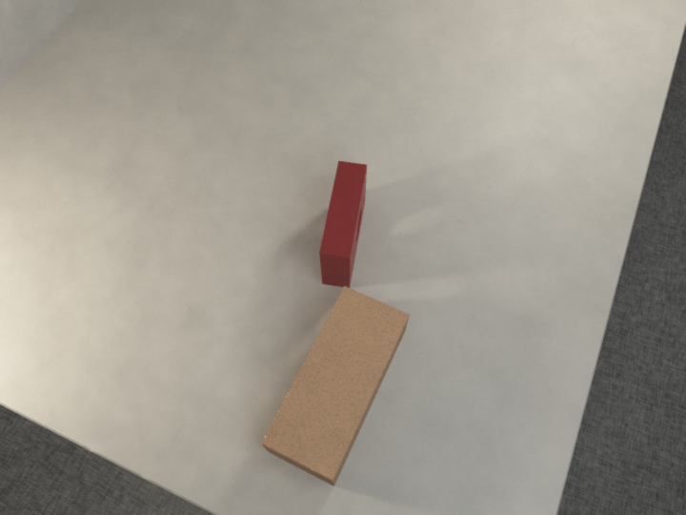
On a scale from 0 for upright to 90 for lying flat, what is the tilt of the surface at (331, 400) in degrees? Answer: 90
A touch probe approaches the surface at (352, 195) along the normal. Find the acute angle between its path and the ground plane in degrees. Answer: 90
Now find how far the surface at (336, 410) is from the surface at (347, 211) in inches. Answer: 8
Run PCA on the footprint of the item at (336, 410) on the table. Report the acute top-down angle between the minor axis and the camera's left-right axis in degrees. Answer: 27
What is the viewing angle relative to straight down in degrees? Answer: 26
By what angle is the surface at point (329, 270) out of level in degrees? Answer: 90
